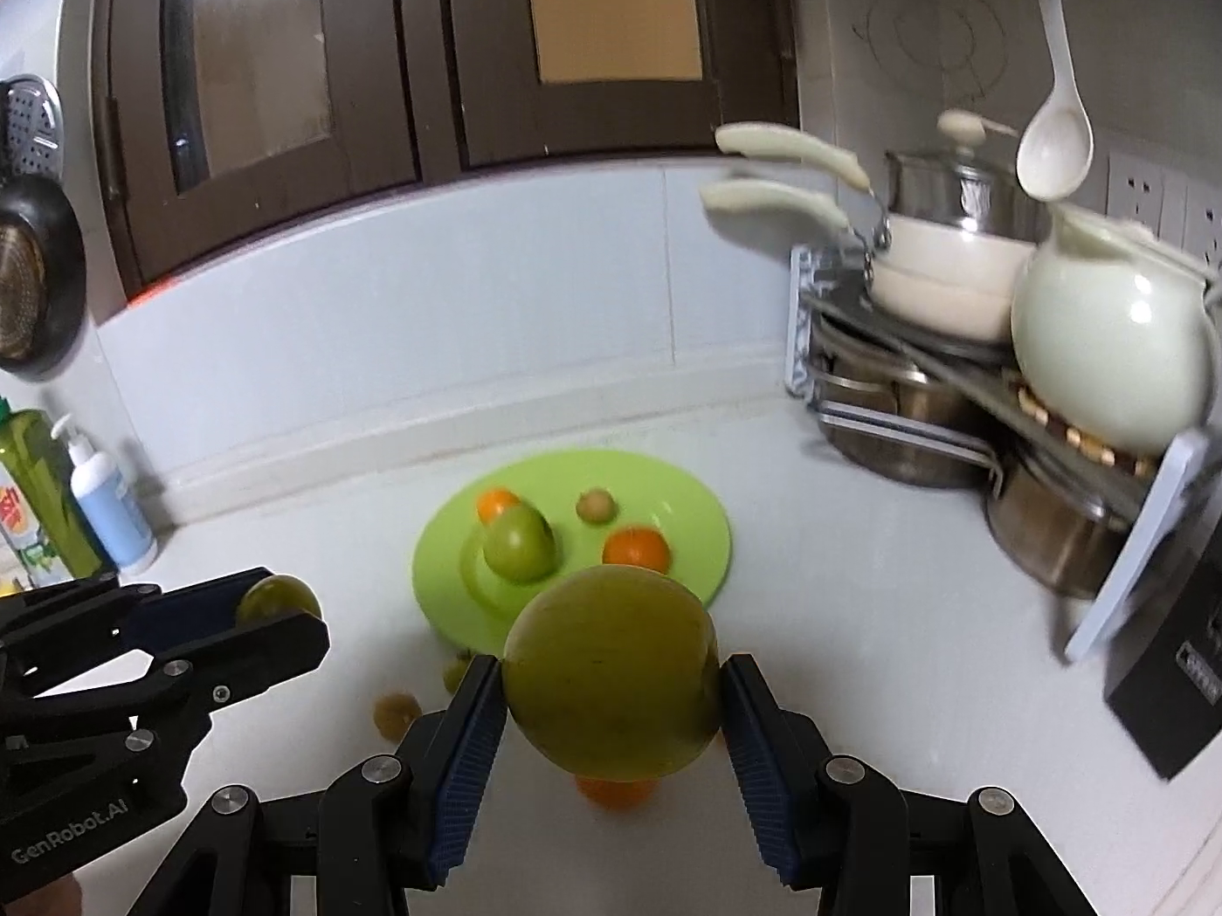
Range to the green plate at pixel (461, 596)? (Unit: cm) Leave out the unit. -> 34.5
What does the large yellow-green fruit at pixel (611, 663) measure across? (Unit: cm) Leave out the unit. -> 4.4
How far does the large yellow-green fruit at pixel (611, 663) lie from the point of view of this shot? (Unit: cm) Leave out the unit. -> 9.7
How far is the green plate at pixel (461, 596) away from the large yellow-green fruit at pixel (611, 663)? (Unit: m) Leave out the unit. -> 0.268
